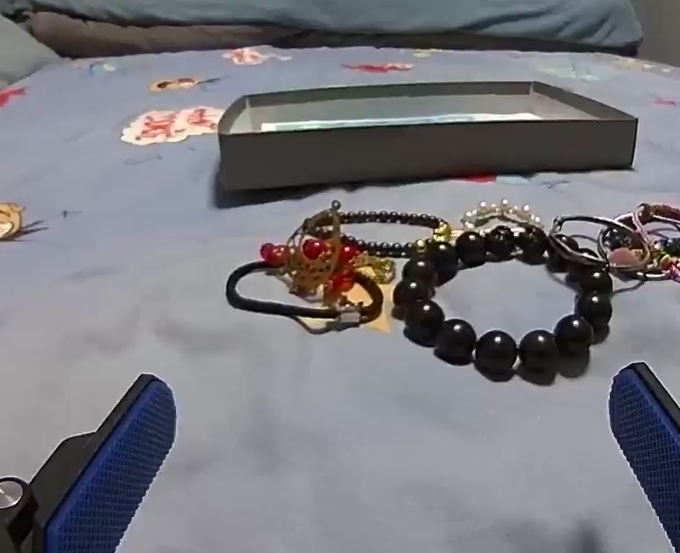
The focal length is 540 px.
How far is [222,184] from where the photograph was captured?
0.354 metres

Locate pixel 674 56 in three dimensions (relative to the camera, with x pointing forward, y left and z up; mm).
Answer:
(1972, -1509, 980)

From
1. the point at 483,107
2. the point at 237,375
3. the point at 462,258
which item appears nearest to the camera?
the point at 237,375

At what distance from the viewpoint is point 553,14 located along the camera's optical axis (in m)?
1.210

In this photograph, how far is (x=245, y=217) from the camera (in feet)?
0.991

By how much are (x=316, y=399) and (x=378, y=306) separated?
53 millimetres

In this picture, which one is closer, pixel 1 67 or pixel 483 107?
pixel 483 107

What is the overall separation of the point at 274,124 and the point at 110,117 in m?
0.210

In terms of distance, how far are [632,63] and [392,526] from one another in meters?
1.206

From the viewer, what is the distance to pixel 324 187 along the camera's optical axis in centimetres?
33.6

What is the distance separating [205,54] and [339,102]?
69.9cm

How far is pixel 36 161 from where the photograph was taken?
0.410 metres

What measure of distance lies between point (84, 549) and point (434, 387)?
12.5cm

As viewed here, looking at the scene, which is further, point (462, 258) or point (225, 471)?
point (462, 258)

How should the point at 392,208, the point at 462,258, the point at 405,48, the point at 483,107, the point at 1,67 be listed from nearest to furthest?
the point at 462,258
the point at 392,208
the point at 483,107
the point at 1,67
the point at 405,48

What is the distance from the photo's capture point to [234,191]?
13.50 inches

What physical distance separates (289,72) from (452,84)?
1.438 ft

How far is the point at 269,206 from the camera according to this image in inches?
12.52

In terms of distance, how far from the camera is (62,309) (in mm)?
197

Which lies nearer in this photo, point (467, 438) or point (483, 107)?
point (467, 438)

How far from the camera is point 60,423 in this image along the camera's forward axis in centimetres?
15.2

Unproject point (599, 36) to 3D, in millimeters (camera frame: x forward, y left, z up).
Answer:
(1210, -678, 627)

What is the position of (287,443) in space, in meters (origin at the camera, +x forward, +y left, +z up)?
(0.153, 0.016, -0.049)
